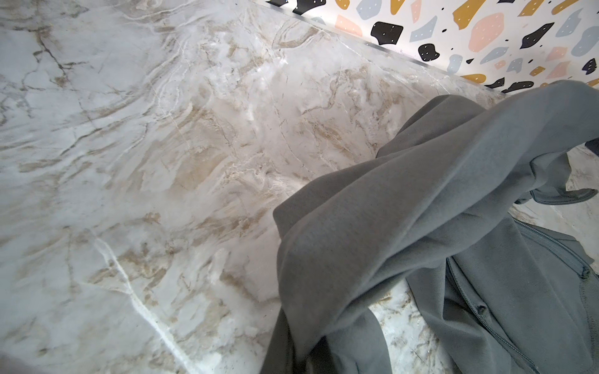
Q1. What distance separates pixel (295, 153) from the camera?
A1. ~25.1 centimetres.

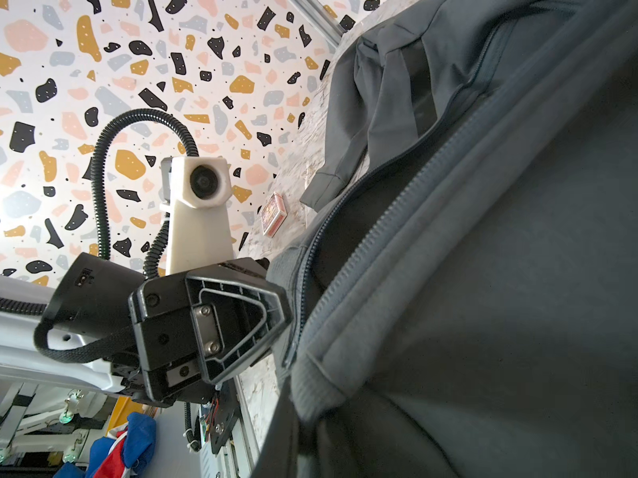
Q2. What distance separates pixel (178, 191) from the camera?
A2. ~16.9 centimetres.

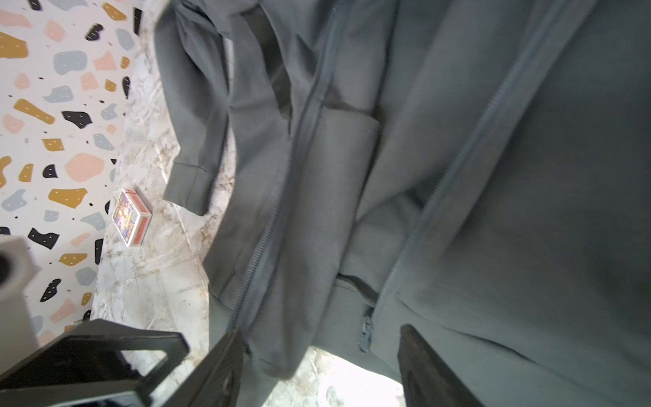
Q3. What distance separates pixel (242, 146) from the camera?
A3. ~24.9 centimetres.

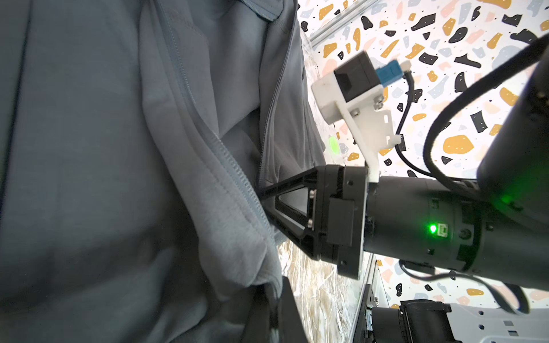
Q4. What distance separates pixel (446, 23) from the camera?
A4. ~55.8 centimetres.

